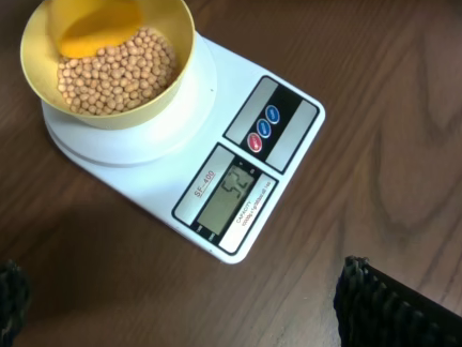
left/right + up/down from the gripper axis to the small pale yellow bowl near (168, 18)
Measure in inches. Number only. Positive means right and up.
(-0.5, 2.1)
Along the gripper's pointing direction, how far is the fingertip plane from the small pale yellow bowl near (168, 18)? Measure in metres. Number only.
0.210
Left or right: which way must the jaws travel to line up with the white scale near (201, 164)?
right
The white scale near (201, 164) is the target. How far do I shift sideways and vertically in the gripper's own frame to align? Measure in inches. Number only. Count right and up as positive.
(0.5, -1.9)
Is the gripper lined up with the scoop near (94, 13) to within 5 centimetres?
no
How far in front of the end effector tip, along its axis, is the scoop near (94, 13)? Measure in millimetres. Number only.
209
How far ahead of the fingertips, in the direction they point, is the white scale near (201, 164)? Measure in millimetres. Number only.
165
